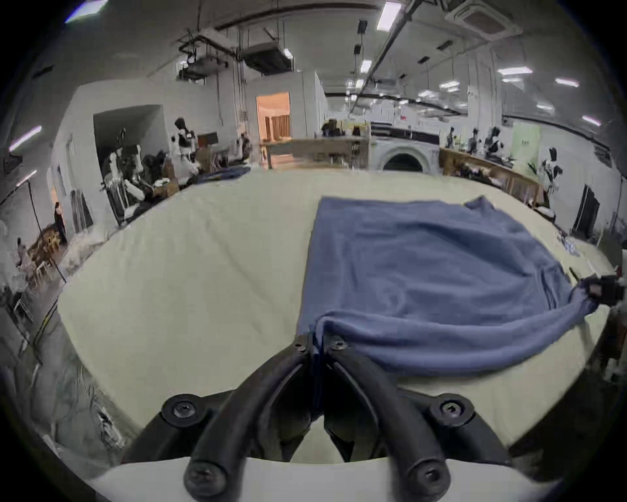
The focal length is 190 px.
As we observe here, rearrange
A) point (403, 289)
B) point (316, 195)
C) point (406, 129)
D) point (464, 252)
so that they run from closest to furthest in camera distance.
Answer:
point (403, 289) < point (464, 252) < point (316, 195) < point (406, 129)

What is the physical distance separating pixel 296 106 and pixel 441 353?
668.0cm

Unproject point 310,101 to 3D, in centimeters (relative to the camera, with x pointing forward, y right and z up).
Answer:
(467.0, -11.1, 478.7)

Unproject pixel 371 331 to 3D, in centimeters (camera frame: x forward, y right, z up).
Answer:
(13.5, 4.5, -6.4)

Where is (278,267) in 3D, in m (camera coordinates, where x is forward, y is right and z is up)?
(0.263, -0.051, -0.023)

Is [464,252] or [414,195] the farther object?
[414,195]

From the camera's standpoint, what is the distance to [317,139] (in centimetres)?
126.0

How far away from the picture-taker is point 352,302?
0.648 ft

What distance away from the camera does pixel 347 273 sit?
0.235 m

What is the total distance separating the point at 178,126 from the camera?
231.7cm

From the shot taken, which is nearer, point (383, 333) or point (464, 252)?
point (383, 333)

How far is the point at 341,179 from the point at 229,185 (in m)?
0.465

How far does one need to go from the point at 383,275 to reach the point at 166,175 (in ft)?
16.462

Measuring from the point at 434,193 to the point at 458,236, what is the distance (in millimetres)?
375

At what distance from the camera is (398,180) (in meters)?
0.693

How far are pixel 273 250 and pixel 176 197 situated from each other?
71.5cm

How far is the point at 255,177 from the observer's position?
82.5cm

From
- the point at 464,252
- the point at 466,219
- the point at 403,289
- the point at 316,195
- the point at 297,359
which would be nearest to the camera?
the point at 297,359

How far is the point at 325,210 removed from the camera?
39.3 centimetres

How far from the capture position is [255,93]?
4.500 m

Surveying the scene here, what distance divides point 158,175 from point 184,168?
3.209 ft

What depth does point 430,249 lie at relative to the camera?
0.260 m

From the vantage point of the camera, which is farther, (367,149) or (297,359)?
(367,149)
